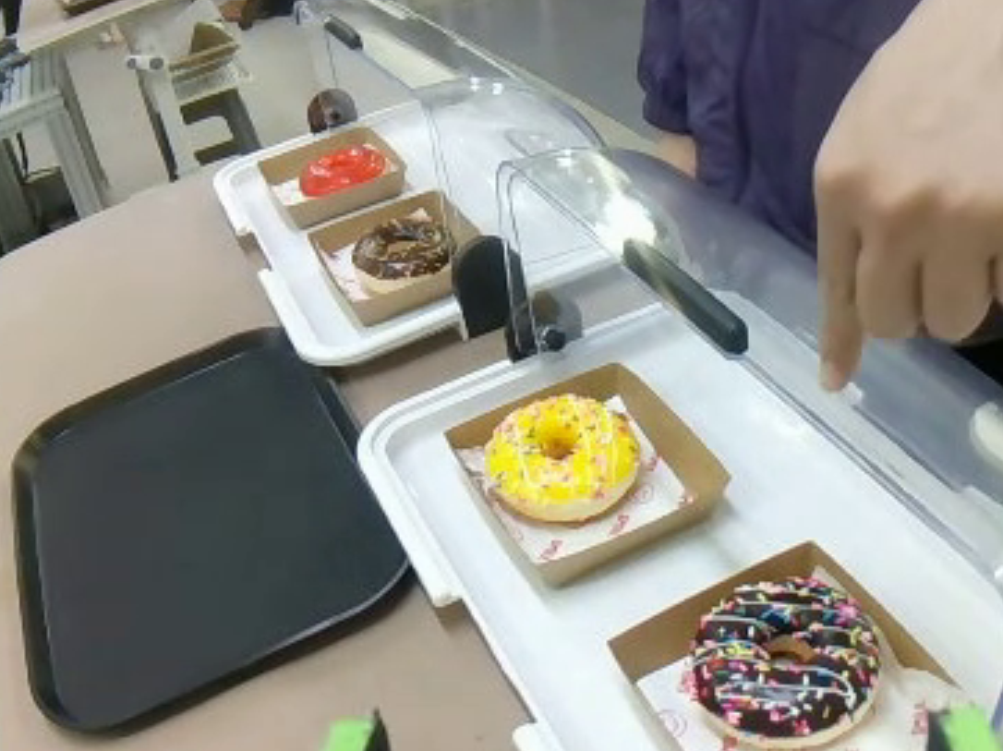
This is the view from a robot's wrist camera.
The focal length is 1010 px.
Question: Jaw opening for the yellow donut at pixel (566, 453)? Use a full sentence.
Answer: From the image, the width of the yellow donut at pixel (566, 453) is estimated at 8.9 cm.

Question: Does the sprinkled donut at pixel (788, 655) measure less than 7 cm from side to side?
Answer: no

Question: Need the farther of the black tray and the sprinkled donut at pixel (788, 655) from the camera. Use a full sentence.
Answer: As for the black tray and the sprinkled donut at pixel (788, 655), the farther away is the black tray.

